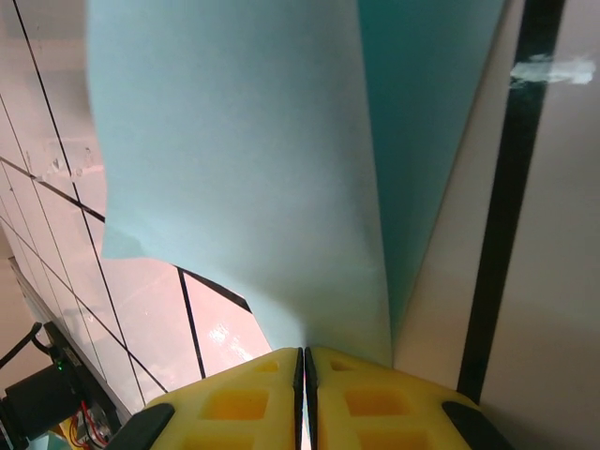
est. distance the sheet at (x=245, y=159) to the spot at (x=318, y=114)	1 inch
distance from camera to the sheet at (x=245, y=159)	3 inches
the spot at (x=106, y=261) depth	8 inches
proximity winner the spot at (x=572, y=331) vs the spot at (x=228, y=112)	The spot at (x=572, y=331)
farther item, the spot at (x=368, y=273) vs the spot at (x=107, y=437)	The spot at (x=107, y=437)
